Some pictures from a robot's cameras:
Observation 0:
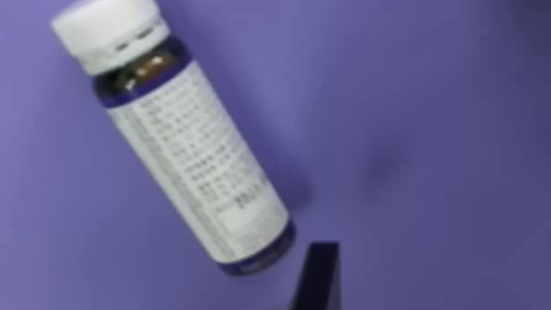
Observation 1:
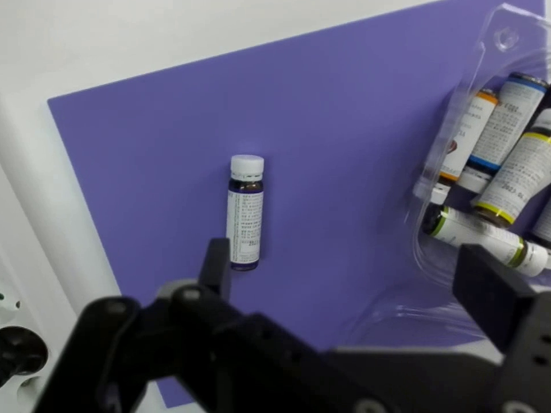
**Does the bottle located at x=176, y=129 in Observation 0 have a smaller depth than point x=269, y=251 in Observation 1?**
yes

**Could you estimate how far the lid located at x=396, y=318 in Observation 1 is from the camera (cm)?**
about 33.6 centimetres

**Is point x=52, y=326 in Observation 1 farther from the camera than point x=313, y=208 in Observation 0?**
yes

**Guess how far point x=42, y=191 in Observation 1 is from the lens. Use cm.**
about 29.2 centimetres

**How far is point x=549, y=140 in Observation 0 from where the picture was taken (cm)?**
about 19.5 centimetres

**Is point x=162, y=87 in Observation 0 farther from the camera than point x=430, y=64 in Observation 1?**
no

